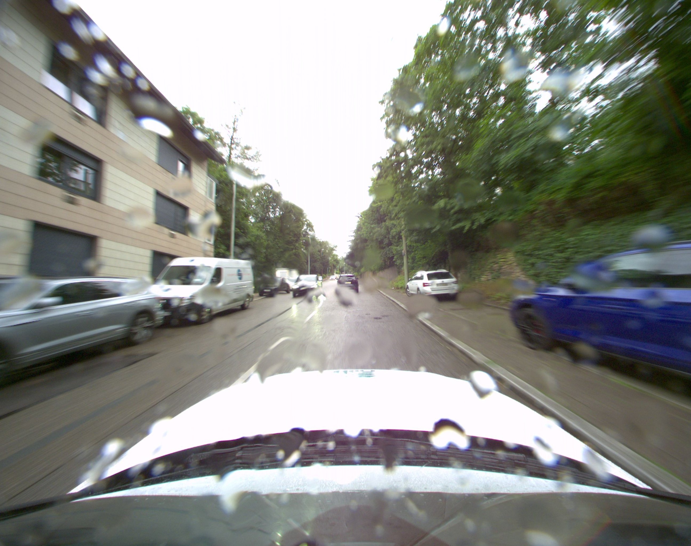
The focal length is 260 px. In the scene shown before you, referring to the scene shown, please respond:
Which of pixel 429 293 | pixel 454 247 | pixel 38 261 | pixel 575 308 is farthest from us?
pixel 454 247

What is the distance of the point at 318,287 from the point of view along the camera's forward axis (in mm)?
19282

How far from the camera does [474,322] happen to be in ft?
23.0

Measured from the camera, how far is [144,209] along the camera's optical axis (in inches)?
424

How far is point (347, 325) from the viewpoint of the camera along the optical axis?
25.7 ft

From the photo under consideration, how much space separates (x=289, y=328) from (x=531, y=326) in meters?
5.90

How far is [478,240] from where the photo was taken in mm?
13655

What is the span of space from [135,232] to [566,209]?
15.2m

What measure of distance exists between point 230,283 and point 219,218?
1093 centimetres

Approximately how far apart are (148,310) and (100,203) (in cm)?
530

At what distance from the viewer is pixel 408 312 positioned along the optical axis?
10137 millimetres

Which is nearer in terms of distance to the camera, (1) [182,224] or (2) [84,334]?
(2) [84,334]

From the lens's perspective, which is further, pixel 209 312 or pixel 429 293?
pixel 429 293

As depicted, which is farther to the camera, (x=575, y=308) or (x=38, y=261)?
(x=38, y=261)

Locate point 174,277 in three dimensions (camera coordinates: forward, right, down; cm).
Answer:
(866, -589, 19)

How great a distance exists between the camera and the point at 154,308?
681 centimetres

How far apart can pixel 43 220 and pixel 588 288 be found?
12.6 meters

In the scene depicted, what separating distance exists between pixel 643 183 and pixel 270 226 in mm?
51702

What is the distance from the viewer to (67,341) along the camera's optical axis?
475 centimetres

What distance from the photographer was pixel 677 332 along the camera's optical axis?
2565mm

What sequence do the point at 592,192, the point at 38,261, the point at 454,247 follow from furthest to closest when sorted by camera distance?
the point at 454,247 > the point at 38,261 > the point at 592,192

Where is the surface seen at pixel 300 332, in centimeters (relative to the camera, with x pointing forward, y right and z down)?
(718, -139, 168)

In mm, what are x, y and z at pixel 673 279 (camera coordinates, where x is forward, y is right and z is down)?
(2681, 3349, 80)
